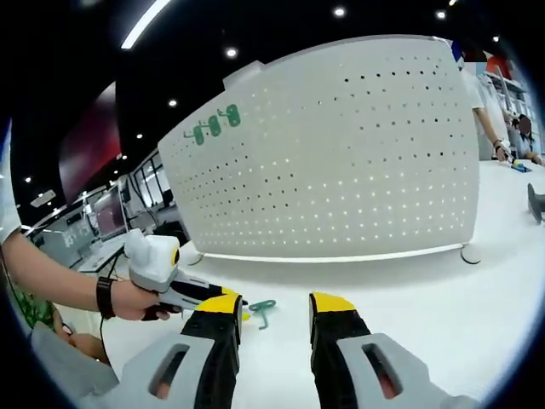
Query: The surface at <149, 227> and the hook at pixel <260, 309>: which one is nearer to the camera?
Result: the hook at pixel <260, 309>
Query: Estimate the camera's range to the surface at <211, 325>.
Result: 2.6 in
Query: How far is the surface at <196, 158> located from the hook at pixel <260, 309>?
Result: 13.5 in
